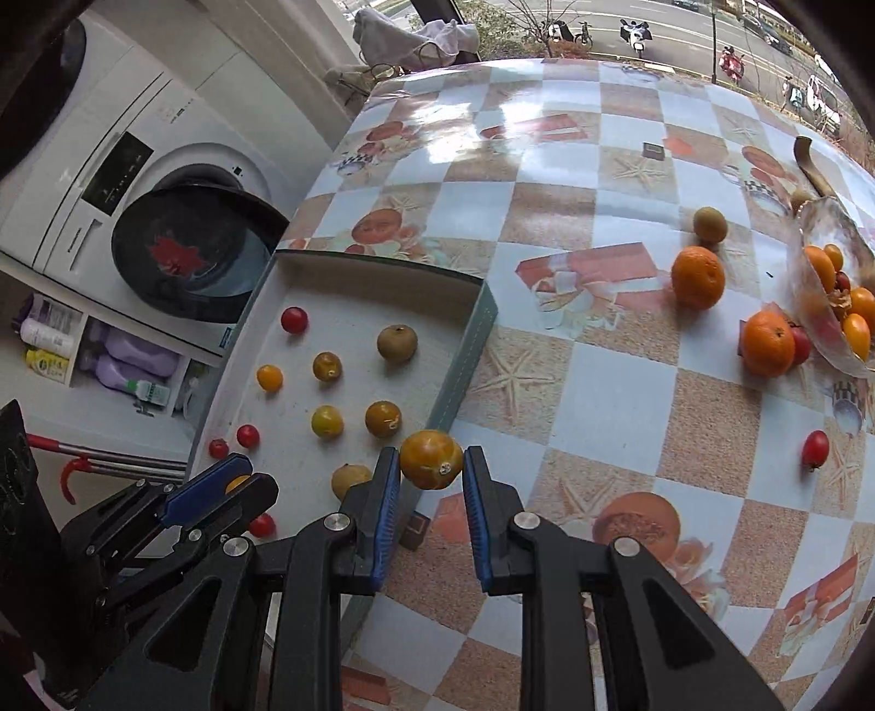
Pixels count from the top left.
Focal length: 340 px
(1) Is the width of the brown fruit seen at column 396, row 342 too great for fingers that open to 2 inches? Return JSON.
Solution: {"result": false}
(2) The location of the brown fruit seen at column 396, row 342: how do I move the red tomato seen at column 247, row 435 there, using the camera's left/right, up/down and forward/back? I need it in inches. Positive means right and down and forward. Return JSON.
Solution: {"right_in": 5.1, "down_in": -2.8, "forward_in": -1.5}
